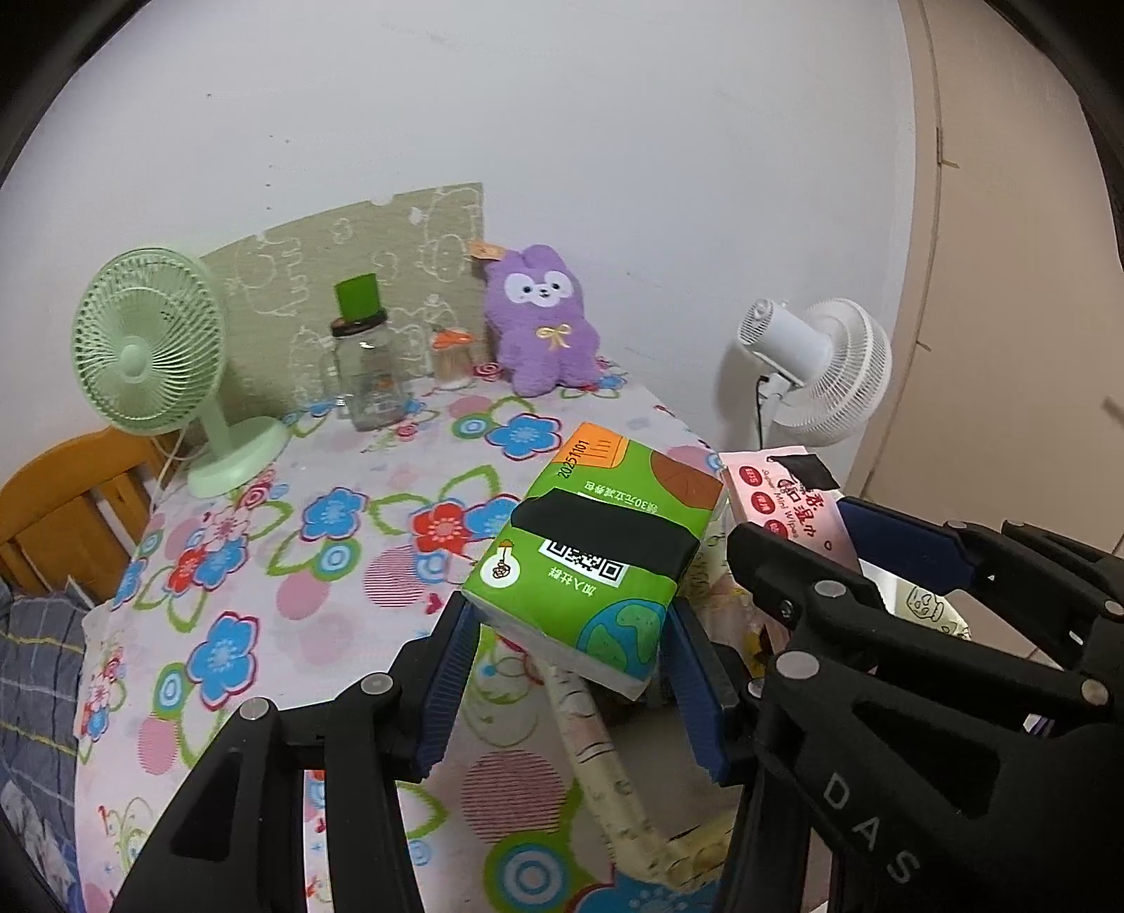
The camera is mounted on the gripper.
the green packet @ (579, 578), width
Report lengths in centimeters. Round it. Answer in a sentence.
To fit around the green packet @ (579, 578), the fingers should spread 5 cm.
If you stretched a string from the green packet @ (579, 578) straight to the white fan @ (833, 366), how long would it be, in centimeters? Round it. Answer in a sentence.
The vector from the green packet @ (579, 578) to the white fan @ (833, 366) has a length of 71 cm.
